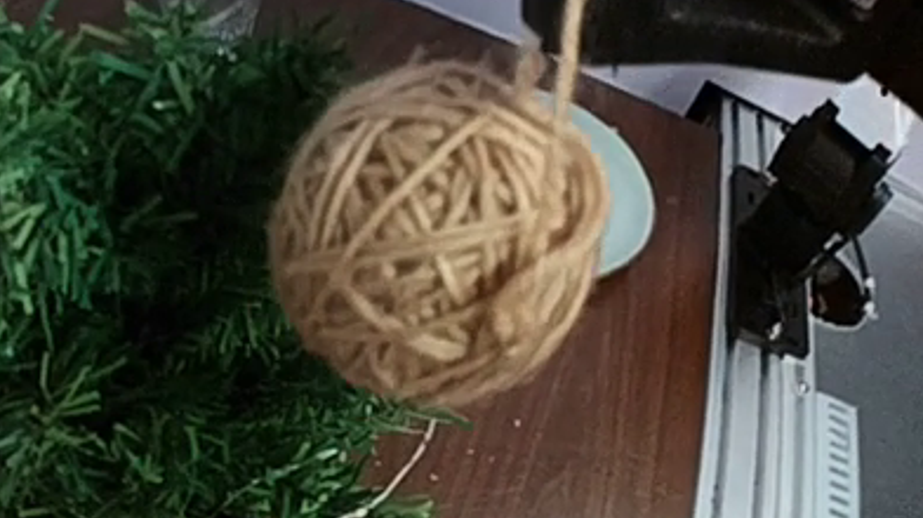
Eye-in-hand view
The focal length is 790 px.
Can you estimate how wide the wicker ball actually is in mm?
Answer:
45 mm.
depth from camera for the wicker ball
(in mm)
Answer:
101 mm.
